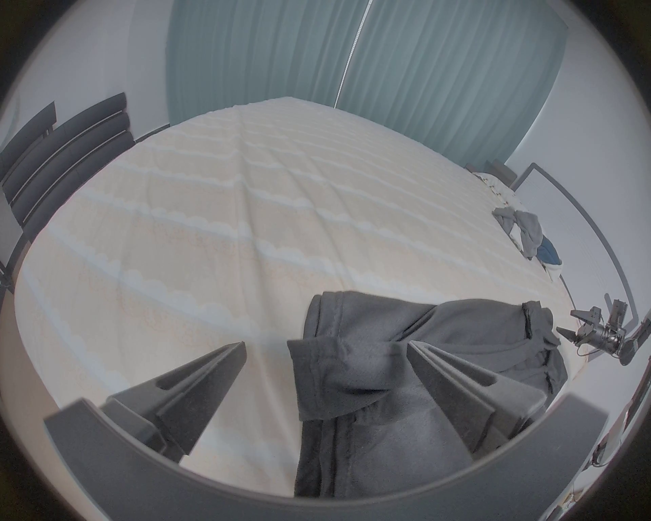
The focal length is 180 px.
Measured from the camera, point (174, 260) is 12.1 cm away.
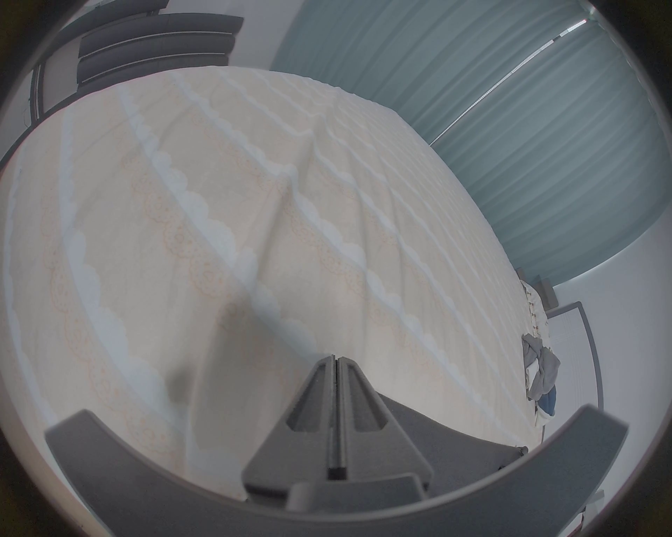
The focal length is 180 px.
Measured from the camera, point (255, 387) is 7.4 cm away.
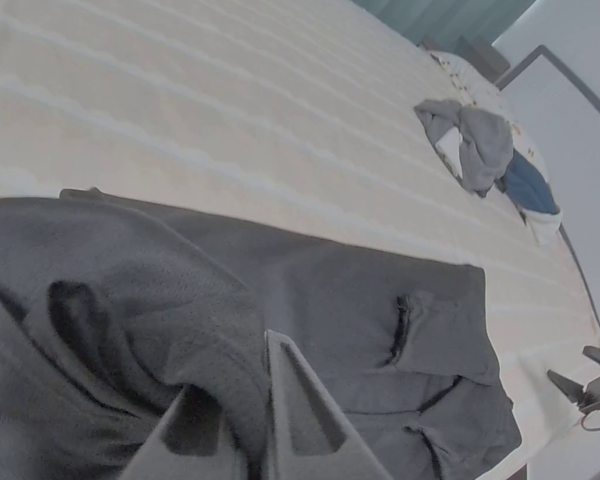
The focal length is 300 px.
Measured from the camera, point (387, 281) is 28.7 cm away.
